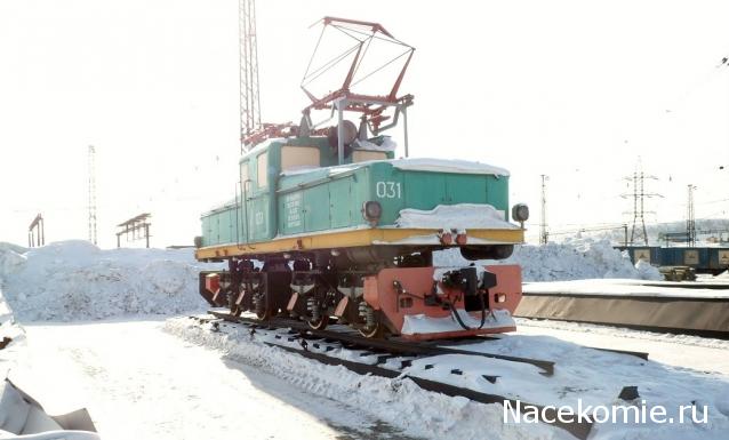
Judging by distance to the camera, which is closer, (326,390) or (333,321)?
(326,390)

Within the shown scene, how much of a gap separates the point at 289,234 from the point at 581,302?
21.3 ft

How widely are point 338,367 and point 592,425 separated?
3.64 meters

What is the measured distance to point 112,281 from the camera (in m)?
20.0

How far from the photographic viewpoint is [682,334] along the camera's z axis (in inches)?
399

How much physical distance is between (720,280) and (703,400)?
69.1 feet

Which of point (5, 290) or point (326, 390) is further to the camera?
point (5, 290)

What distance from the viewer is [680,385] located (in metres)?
5.40

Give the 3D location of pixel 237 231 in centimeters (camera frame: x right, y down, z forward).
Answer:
(-237, 21, 1155)

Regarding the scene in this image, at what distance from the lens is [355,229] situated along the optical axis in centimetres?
760

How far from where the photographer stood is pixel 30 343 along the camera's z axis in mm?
11844

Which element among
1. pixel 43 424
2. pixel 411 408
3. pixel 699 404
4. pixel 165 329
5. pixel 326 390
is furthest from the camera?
pixel 165 329

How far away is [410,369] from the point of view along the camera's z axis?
21.3 feet

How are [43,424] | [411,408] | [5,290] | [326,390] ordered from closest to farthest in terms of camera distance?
[43,424] → [411,408] → [326,390] → [5,290]

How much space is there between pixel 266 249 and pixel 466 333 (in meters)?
3.92

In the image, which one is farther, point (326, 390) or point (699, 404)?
point (326, 390)

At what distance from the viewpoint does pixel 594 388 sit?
17.4 ft

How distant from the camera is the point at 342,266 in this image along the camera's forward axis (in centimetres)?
894

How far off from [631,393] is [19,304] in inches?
731

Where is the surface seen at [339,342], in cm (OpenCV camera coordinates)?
(-35, 174, 882)

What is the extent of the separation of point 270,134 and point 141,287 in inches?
419

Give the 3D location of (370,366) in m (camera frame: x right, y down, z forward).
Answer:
(0.07, 1.64, 6.97)

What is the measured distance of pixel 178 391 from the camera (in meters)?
7.23
